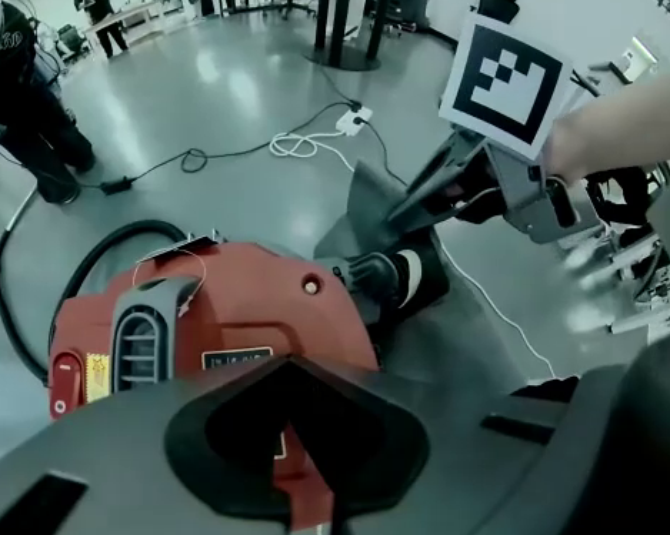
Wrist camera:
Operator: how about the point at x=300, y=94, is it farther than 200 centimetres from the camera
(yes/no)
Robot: No.
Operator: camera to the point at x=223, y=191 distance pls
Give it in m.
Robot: 0.599 metres.
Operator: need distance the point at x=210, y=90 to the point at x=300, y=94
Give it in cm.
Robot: 47.7 centimetres.
